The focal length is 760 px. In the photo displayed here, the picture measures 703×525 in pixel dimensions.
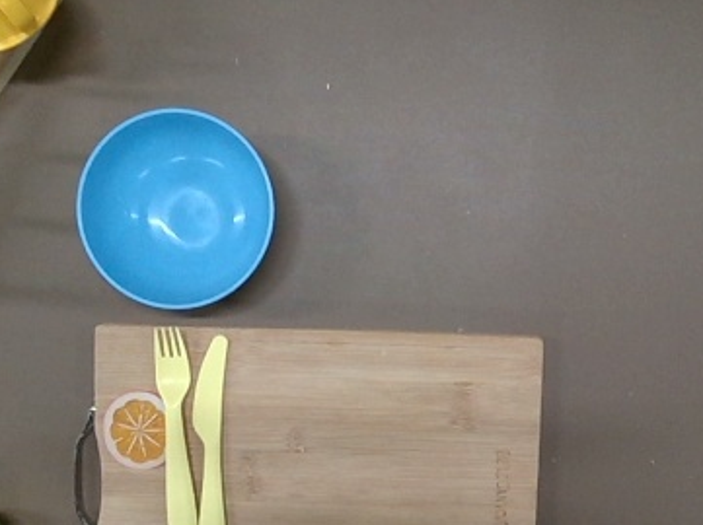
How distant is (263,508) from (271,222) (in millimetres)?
213

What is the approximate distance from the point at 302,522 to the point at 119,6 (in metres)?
0.407

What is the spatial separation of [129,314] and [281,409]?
0.447 feet

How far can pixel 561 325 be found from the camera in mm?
556

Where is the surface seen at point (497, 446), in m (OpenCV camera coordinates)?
(0.108, 0.136, 0.543)

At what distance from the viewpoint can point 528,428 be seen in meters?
0.541

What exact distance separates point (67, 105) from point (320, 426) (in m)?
0.306

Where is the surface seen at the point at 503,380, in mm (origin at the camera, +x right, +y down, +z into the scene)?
(111, 87, 544)

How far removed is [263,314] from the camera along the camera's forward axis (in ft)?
1.872

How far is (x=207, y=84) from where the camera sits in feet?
1.896

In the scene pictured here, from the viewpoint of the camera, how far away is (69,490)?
574 millimetres

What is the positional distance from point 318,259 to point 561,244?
181 mm

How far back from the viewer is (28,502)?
0.576 m

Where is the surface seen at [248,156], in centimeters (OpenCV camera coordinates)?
(-7.0, -7.1, 52.8)

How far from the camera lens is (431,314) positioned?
22.14 inches

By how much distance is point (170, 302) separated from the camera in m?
0.530

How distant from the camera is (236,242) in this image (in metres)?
0.560

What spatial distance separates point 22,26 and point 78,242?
0.515ft
